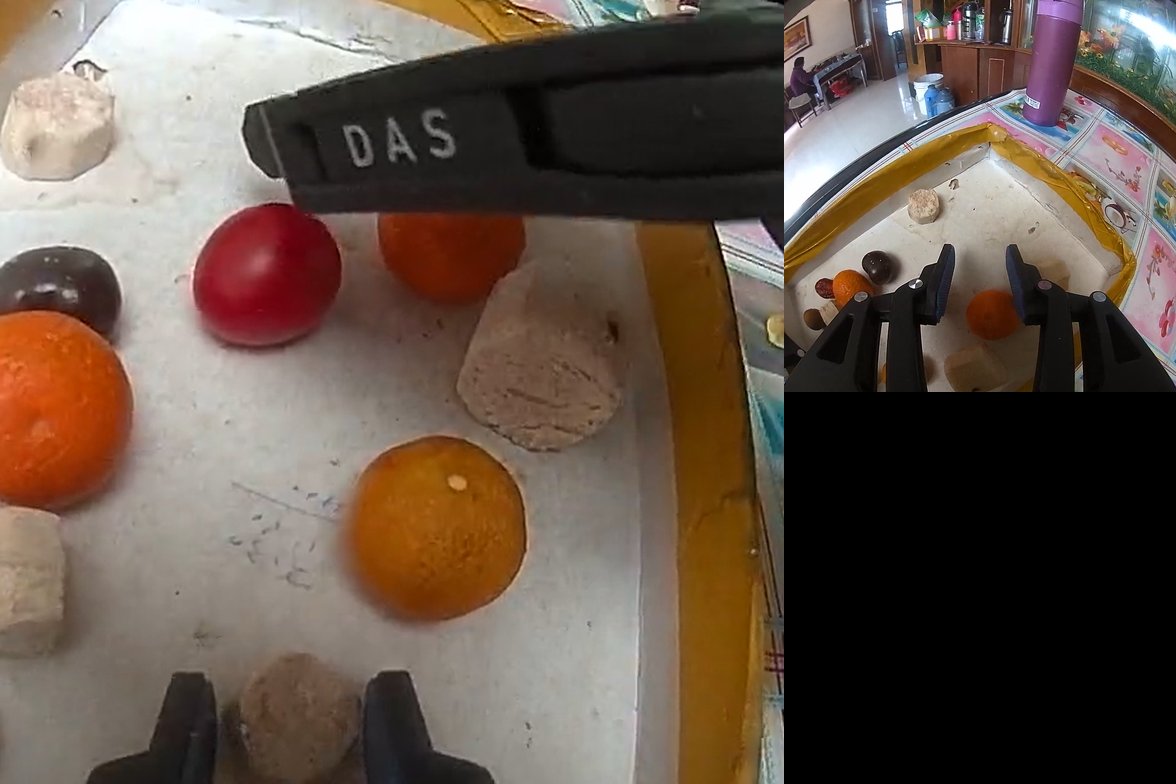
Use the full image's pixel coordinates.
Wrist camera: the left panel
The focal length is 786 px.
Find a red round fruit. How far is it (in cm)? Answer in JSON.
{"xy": [266, 276], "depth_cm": 15.5}
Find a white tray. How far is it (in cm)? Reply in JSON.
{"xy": [681, 382], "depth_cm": 16.3}
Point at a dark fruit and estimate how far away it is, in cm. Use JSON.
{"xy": [53, 289], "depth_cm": 14.5}
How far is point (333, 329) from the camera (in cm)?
17.9
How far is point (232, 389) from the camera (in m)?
0.17
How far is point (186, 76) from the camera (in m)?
0.22
